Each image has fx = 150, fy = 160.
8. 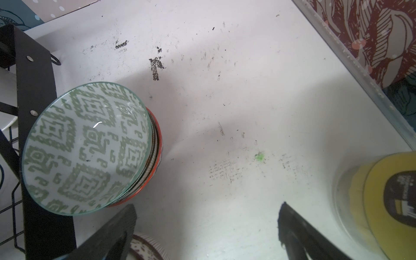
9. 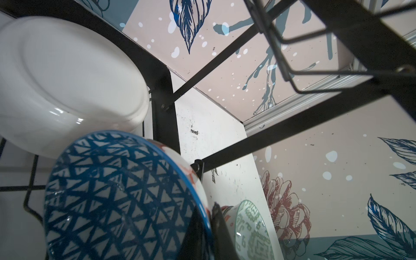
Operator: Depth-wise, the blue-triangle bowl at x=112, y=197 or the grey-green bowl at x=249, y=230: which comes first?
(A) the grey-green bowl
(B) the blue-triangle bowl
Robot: B
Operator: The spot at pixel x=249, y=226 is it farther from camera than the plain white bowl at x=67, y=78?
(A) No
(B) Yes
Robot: B
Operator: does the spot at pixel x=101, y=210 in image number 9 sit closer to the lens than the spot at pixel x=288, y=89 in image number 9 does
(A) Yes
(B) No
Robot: A
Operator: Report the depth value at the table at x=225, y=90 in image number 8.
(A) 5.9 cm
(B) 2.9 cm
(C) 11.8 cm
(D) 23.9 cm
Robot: D
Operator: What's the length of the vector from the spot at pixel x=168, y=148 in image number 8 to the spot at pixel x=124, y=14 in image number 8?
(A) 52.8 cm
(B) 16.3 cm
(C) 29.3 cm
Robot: C
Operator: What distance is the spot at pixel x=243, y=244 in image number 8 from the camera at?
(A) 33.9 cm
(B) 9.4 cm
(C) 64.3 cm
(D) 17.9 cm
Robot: D
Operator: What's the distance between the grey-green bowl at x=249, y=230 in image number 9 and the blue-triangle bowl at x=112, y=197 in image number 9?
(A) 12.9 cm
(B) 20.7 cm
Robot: B
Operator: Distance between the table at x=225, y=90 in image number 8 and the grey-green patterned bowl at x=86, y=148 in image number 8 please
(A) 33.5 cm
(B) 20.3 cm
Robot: B
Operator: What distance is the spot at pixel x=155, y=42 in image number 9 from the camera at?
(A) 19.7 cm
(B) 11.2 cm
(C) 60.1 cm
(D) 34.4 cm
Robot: D
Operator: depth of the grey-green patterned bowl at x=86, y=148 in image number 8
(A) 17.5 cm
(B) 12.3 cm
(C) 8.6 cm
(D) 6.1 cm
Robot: A
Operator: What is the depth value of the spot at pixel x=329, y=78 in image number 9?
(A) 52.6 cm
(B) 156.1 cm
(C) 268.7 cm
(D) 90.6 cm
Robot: A
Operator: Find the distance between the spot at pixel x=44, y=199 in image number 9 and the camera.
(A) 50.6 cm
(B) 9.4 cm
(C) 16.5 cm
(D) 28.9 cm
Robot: B
